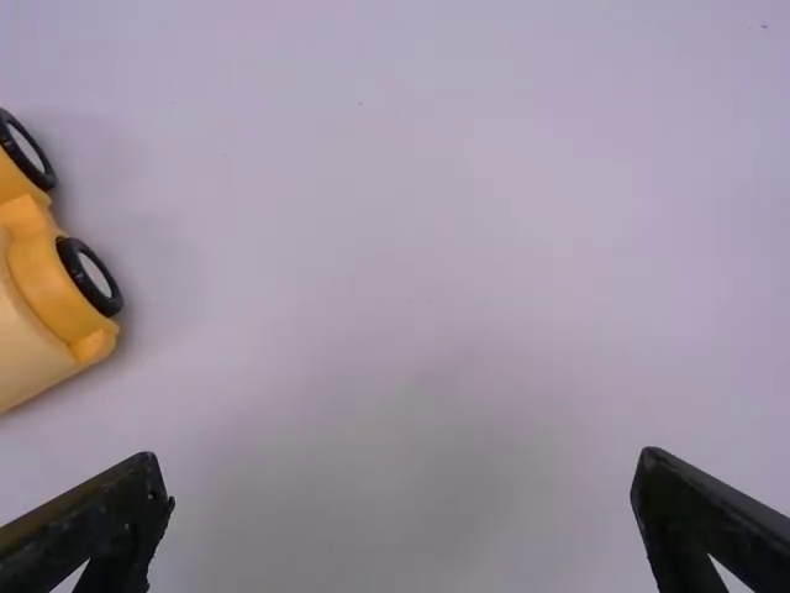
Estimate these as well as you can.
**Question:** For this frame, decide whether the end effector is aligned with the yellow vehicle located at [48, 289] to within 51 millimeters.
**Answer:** no

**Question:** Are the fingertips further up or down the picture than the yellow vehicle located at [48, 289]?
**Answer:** The fingertips are further down in the picture.

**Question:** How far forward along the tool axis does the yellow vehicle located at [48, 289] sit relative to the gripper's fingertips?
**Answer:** That'd be 0.047 meters.

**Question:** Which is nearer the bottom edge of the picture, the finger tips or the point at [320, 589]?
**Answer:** The point at [320, 589] is closer to the bottom edge than the finger tips.

